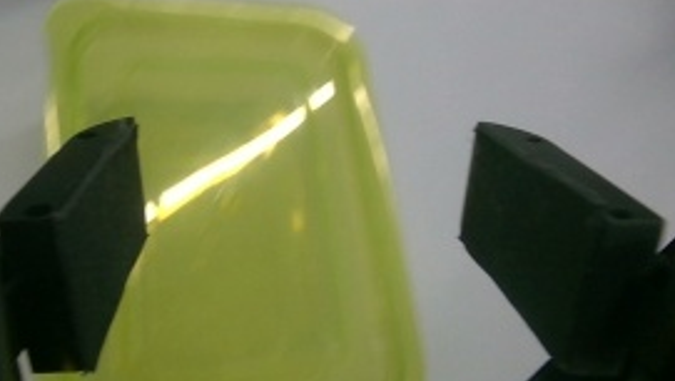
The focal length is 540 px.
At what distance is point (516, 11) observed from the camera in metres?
0.315

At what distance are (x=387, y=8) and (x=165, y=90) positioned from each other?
14.6 centimetres

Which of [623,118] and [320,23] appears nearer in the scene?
[320,23]

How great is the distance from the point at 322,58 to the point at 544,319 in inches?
5.31

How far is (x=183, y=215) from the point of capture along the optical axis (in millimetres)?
206

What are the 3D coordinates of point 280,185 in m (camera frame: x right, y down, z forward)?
(-0.024, -0.002, 0.225)

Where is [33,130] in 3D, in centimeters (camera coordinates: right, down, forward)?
(-11.9, -2.3, 19.8)

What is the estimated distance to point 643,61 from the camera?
1.100ft

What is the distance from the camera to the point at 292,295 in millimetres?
213

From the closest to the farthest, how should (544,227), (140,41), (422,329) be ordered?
(544,227), (140,41), (422,329)

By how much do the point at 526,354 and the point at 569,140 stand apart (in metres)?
0.115

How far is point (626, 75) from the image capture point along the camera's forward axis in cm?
32.6

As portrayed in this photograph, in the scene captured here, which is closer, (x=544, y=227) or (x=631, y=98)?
(x=544, y=227)

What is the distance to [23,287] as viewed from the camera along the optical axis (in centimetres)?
7.2

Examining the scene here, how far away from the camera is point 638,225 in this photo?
79 millimetres

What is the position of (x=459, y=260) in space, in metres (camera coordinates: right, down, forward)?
(0.052, 0.030, 0.246)

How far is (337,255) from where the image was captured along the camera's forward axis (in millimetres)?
225

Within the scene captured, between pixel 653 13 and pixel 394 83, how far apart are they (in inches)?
7.67

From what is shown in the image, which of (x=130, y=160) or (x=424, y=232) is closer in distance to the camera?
(x=130, y=160)

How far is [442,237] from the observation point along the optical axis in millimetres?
247

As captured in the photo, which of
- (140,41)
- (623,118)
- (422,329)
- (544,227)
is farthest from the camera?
(623,118)

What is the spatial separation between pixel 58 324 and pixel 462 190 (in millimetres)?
210
